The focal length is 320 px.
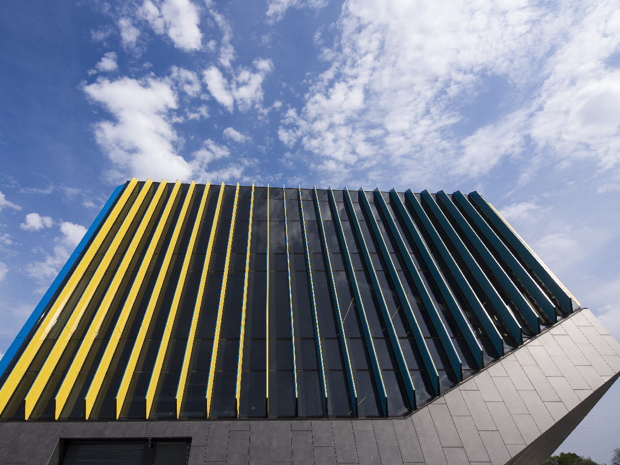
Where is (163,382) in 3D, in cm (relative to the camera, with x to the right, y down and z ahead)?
(-566, 582, 1246)

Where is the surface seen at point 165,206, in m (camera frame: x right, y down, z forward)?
(-9.73, -1.76, 21.66)

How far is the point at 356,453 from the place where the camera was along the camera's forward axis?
35.3ft

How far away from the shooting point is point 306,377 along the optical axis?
42.5 ft

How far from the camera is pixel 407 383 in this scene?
41.7 ft

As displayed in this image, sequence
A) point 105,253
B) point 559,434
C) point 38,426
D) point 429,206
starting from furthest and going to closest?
point 429,206 > point 105,253 > point 559,434 > point 38,426

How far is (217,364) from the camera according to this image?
1322 cm

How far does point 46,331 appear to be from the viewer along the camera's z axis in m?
13.8

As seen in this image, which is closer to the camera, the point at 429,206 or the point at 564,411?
the point at 564,411

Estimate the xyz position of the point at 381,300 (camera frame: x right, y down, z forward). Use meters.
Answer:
(3.69, 3.53, 16.30)

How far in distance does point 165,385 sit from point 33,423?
4165mm

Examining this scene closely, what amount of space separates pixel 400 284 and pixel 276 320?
6841 mm

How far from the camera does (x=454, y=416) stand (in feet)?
39.0

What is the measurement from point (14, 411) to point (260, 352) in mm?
8661

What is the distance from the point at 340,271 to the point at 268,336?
5.71m

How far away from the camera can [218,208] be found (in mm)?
21945

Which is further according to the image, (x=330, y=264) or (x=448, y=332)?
(x=330, y=264)

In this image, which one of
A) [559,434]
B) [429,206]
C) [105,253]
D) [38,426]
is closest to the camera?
[38,426]

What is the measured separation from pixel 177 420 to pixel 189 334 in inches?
140

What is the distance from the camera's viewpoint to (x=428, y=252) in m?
19.3

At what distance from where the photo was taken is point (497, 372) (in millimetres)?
13388

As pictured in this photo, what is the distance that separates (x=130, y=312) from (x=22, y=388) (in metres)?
4.25
